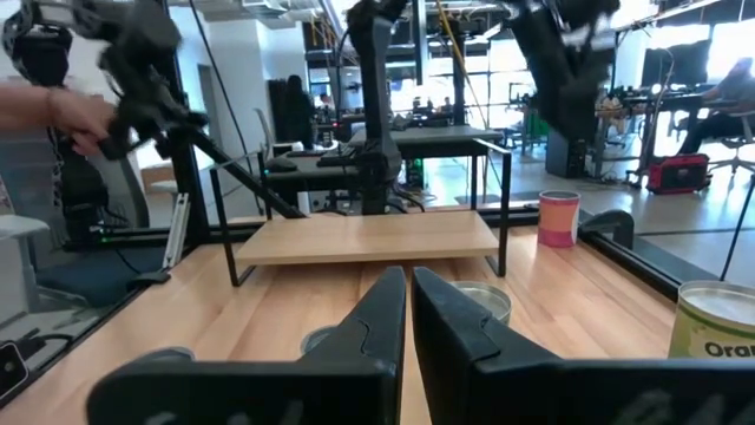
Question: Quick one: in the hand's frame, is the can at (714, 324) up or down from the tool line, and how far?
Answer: down by 0.111 m

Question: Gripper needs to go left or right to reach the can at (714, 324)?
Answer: right

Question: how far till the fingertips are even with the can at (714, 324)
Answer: approx. 0.130 m

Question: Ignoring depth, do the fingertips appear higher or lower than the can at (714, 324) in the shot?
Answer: higher

